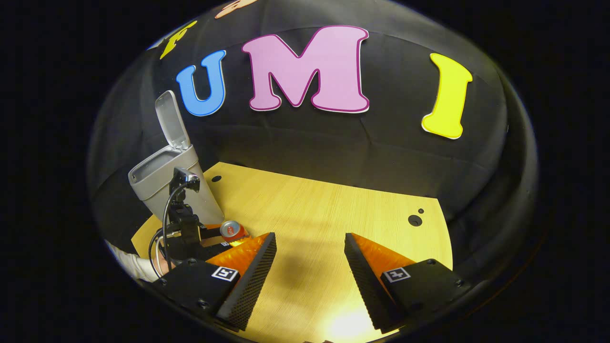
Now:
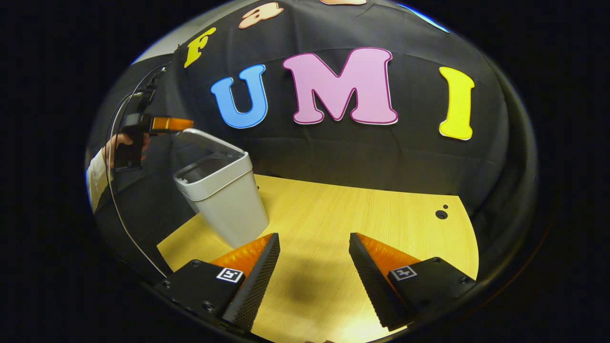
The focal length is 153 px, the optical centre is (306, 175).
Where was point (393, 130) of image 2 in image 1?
[363, 120]
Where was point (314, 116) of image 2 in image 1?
[270, 102]
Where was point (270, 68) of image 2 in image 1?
[230, 53]
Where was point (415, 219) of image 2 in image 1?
[385, 221]
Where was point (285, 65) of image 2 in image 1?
[244, 48]
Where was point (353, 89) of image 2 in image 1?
[316, 71]
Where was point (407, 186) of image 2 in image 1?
[378, 182]
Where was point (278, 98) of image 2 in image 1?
[236, 84]
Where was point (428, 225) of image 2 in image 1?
[398, 228]
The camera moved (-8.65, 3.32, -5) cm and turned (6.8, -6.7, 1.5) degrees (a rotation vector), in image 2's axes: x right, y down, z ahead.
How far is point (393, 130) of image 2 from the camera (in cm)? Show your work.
In image 1: (363, 120)
Lens distortion: too large to triangulate
Estimated depth ≈ 40.5 cm
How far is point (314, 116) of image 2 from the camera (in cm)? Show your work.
In image 1: (270, 102)
Lens distortion: too large to triangulate
Estimated depth ≈ 48.3 cm
